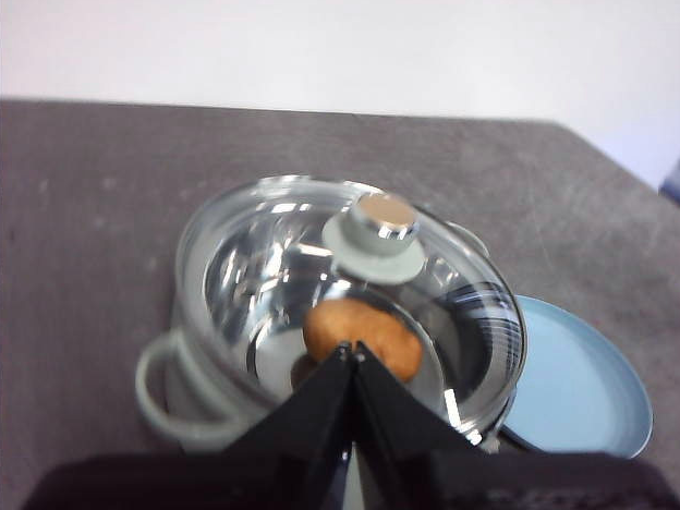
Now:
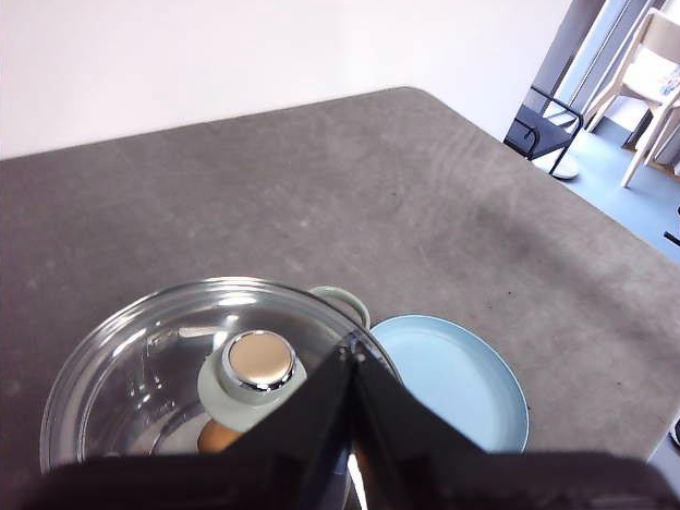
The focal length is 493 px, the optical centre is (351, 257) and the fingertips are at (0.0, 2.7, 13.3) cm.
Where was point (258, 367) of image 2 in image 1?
[384, 216]
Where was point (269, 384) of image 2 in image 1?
[391, 231]
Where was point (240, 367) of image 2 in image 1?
[368, 210]
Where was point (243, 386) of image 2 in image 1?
[368, 228]
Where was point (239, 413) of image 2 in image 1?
[359, 259]
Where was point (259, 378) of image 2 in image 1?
[384, 222]
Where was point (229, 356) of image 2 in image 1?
[358, 203]
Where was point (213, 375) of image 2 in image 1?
[338, 228]
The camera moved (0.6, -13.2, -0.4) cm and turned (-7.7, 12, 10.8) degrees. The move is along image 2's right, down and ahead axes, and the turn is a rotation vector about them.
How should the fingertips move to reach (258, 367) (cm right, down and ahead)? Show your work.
Same point in image 1: (384, 216)
Lens distortion: small
With the camera's turn undone = (384, 216) rotated by (7.7, -12, -10.8) degrees = (265, 152)
Disparity in y = 152 − 367 = -215 px
Pixels from centre = 152 − 257 = -105 px
Depth = (focal length × move down − pixels from centre × move ahead) / disparity = (493 × (-13.2) − (-105) × (-0.4)) / (-215) = (-6507.6 − 42) / (-215) = -6549.6 / (-215) = 30.5 cm
Right of the camera = (x − centre x) × depth / focal length = (258 − 351) × 30.5 / 493 = -5.8 cm
Down from the camera = (y − centre y) × depth / focal length = (367 − 257) × 30.5 / 493 = 6.8 cm
From the fingertips = (right, down, depth) − fingertips = (-5.8, 6.8, 30.5) − (0.0, 2.7, 13.3) = (-5.8, 4.1, 17.2) cm
Between the fingers? no
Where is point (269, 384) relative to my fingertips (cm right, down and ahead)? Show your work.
Same point in image 1: (391, 231)
Lens distortion: small
With the camera's turn undone = (391, 231) rotated by (7.7, -12, -10.8) degrees = (275, 166)
Disparity in y = 166 − 384 = -218 px
Pixels from centre = 166 − 257 = -91 px
Depth = (focal length × move down − pixels from centre × move ahead) / disparity = (493 × (-13.2) − (-91) × (-0.4)) / (-218) = (-6507.6 − 36.4) / (-218) = -6544 / (-218) = 30.0 cm
Right of the camera = (x − centre x) × depth / focal length = (269 − 351) × 30.0 / 493 = -5.0 cm
Down from the camera = (y − centre y) × depth / focal length = (384 − 257) × 30.0 / 493 = 7.7 cm
From the fingertips = (right, down, depth) − fingertips = (-5.0, 7.7, 30.0) − (0.0, 2.7, 13.3) = (-5.0, 5.0, 16.7) cm
Between the fingers? no
